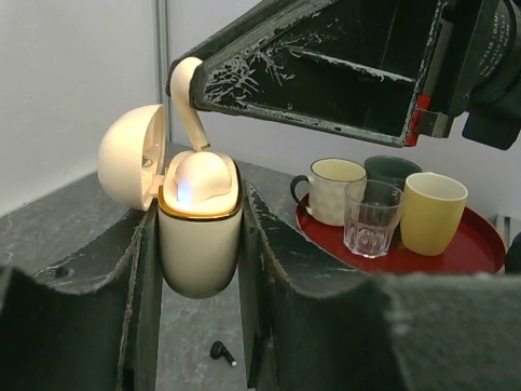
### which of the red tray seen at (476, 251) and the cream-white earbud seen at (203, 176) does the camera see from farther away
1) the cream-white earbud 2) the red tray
2)

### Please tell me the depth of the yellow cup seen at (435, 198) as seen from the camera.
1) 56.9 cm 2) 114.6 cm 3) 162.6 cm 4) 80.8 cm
1)

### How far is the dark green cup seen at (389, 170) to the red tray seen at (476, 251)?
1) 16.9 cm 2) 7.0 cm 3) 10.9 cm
1)

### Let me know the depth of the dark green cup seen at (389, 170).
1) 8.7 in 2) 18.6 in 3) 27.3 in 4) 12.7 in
3)

